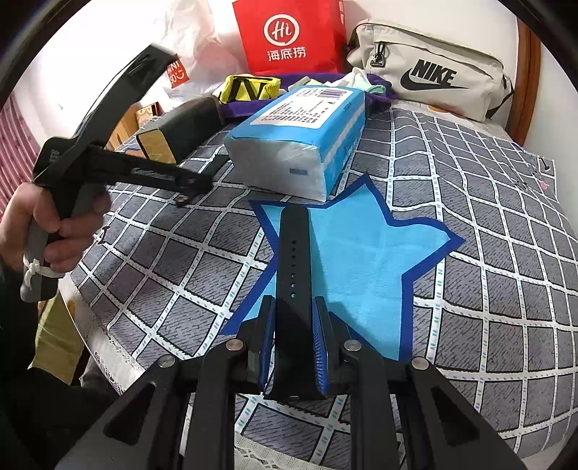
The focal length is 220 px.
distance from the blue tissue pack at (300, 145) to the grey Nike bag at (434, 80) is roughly 15.2 in
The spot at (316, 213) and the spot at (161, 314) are 5.5 in apart.
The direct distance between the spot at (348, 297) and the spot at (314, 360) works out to 1.7 in.
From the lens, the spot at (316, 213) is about 6.6 in away.
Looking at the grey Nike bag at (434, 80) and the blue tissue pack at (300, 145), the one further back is the grey Nike bag.
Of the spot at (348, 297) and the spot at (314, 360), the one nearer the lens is the spot at (314, 360).
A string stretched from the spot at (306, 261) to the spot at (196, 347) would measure 3.5 in.
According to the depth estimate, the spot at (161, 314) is 5.3 in from the camera.
